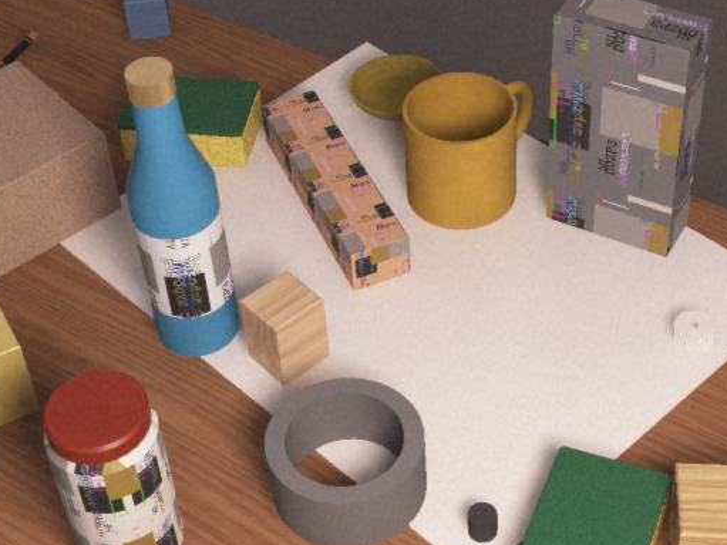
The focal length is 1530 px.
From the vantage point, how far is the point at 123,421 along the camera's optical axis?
875mm

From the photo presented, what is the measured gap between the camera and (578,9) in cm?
103.7

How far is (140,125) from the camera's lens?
960mm

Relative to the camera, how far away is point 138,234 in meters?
1.017

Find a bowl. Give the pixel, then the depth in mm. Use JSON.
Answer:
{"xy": [389, 83], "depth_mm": 1288}

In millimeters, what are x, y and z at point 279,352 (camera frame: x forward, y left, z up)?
(1035, 57, -54)

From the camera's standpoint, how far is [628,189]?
43.42 inches

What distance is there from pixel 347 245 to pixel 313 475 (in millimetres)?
184

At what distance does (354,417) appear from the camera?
100.7 centimetres

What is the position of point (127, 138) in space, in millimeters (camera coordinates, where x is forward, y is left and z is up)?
(1225, 190, 108)

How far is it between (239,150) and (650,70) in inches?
13.77

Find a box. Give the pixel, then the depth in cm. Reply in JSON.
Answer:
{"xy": [625, 117], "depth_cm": 106.0}

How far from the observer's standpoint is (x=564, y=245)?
3.753 ft

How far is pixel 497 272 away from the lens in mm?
1128

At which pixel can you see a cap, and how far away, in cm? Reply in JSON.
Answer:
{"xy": [483, 522], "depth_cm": 94.8}
